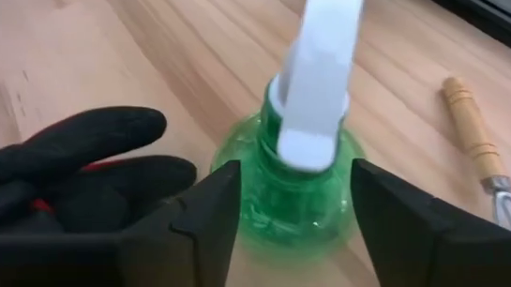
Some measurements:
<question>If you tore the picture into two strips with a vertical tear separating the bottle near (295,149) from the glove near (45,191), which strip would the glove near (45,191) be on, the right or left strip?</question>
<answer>left</answer>
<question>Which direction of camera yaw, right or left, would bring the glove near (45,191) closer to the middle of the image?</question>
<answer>left</answer>
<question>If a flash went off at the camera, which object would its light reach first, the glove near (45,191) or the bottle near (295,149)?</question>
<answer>the bottle</answer>
